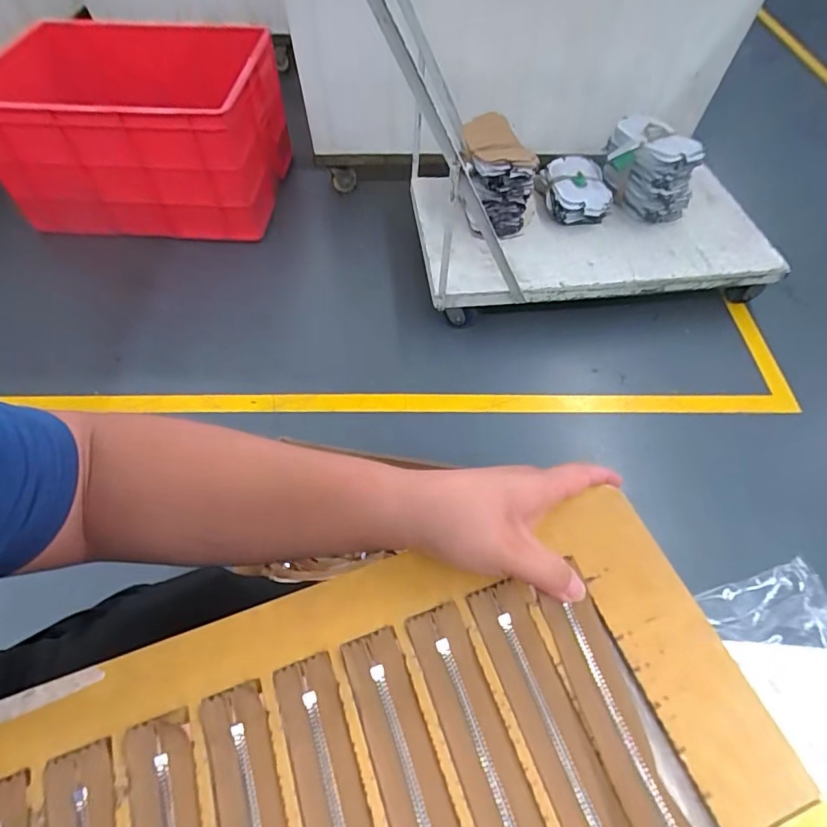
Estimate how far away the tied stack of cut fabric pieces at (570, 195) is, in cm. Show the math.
Edges: (537, 188), (610, 189)
Actual size ≈ 23.4 cm
Size in the image = √((610 − 537)² + (189 − 188)²) = 73 px
Focal length ≈ 500 px
Depth = focal length × actual size / size in the image = 500 × 23.4 / 73 = 160.3 cm
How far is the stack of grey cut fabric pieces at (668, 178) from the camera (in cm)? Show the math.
Edges: (676, 134), (647, 222)
Actual size ≈ 28.2 cm
Size in the image = √((676 − 647)² + (222 − 134)²) = 93 px
Depth = focal length × actual size / size in the image = 500 × 28.2 / 93 = 151.6 cm
